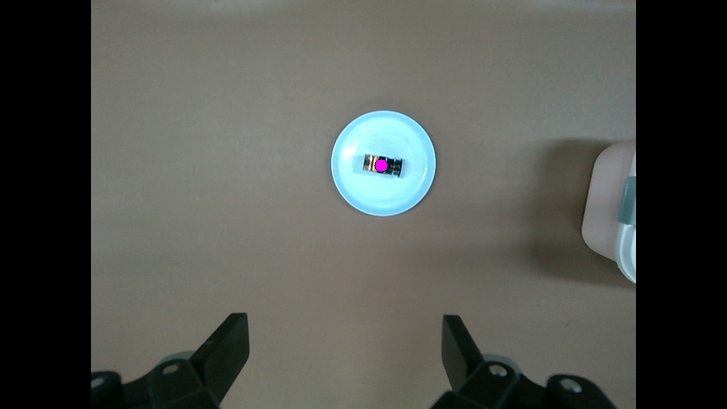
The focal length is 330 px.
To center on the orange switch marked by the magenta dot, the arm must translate right.
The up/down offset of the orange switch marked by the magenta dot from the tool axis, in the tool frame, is 9.9 centimeters up.
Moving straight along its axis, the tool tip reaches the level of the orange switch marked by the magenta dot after 41.8 centimeters.
